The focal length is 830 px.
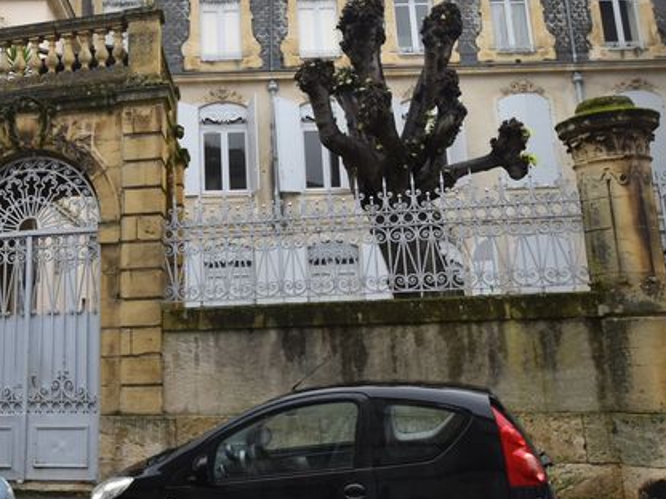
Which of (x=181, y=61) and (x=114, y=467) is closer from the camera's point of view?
(x=114, y=467)

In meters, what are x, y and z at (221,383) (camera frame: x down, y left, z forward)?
(1.39, 1.21, 9.02)

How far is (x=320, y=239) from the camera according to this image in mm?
9336

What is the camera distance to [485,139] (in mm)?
20957

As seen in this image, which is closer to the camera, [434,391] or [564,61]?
[434,391]

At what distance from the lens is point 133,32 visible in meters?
10.0

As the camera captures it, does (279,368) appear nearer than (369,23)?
Yes

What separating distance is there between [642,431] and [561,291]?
4.62 ft

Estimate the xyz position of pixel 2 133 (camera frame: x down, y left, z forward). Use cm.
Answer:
(-144, 415, 995)

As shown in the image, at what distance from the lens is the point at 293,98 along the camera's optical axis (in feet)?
67.4

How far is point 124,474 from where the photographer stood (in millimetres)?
5732

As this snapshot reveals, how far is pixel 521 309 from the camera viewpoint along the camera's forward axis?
8645 mm

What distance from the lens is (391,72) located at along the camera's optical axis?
20.7 meters

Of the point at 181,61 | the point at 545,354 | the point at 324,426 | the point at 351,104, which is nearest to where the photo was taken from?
the point at 324,426

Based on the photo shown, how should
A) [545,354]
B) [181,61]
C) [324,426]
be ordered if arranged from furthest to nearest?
[181,61] → [545,354] → [324,426]

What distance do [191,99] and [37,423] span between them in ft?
40.0

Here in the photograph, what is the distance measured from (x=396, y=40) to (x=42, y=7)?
364 inches

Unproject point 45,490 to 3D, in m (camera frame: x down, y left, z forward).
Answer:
(2.63, 3.18, 9.23)

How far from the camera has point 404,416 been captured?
17.9 feet

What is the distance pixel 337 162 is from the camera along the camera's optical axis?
20246mm

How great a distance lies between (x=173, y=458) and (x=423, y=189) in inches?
220

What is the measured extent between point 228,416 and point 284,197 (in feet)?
37.4

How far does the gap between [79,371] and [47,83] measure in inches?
143
